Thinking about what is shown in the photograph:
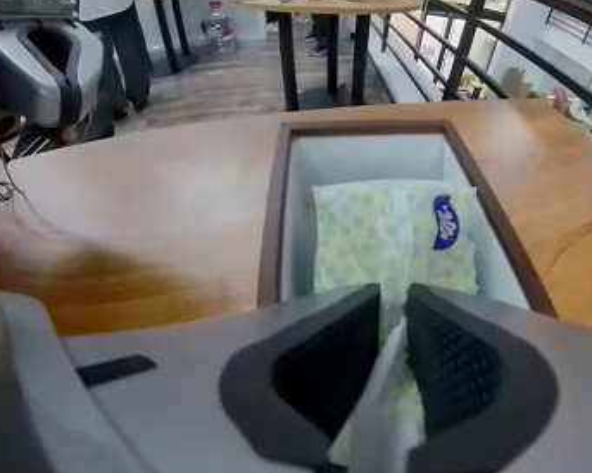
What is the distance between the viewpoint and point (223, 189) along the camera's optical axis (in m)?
0.29

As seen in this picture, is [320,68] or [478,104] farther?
[320,68]

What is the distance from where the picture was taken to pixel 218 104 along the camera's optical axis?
1.84m

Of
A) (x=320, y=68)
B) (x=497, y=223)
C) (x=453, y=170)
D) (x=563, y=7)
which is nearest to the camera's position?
(x=497, y=223)

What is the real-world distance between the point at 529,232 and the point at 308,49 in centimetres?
286.5

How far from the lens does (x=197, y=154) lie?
31.9cm

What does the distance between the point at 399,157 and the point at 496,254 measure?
0.326ft

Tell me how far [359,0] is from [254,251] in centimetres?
114.0

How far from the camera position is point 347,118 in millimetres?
326

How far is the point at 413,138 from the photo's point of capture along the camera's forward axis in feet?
0.55

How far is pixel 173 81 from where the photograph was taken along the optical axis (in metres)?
2.13

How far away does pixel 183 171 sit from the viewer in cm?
30.7

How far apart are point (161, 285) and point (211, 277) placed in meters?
0.05

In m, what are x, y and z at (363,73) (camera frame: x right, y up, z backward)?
(0.338, 0.923, -1.264)

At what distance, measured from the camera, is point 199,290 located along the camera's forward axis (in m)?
0.23

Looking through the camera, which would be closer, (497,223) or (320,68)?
(497,223)

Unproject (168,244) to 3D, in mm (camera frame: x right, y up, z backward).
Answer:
(-121, -11, -261)

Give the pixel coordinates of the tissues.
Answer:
(394, 232)
